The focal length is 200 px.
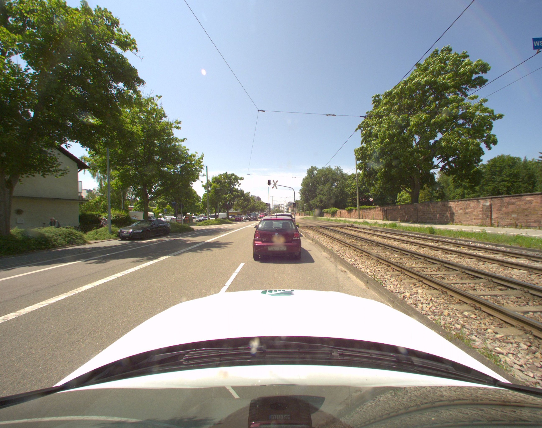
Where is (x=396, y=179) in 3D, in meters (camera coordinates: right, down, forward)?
(14.18, -3.78, 23.55)

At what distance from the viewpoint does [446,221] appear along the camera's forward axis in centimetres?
1764

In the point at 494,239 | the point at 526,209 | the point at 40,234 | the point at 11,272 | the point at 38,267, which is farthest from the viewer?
the point at 526,209

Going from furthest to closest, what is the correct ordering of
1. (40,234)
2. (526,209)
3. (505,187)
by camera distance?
(505,187)
(526,209)
(40,234)

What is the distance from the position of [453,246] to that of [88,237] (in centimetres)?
2159

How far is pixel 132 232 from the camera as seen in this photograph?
14165 millimetres

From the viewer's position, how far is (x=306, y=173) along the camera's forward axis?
74.2 meters

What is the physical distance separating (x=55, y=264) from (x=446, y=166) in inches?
1189

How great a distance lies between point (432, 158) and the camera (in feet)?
82.4

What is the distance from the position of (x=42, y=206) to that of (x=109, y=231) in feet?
23.8

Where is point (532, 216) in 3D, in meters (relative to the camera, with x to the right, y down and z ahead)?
(14.77, 0.22, 11.60)

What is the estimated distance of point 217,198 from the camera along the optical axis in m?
38.7

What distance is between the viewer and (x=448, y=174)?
2367cm

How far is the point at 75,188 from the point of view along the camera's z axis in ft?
62.9

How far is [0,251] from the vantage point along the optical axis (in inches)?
345

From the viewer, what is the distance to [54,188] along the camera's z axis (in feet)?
57.6

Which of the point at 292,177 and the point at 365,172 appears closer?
the point at 292,177

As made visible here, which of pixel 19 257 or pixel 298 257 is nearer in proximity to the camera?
pixel 298 257

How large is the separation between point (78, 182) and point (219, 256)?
21162 mm

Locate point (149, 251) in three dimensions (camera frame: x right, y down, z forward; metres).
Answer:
(-5.54, 1.69, 8.95)

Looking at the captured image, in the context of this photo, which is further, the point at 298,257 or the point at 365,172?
the point at 365,172

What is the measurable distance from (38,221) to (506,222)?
112 ft

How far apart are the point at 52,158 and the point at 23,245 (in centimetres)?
467
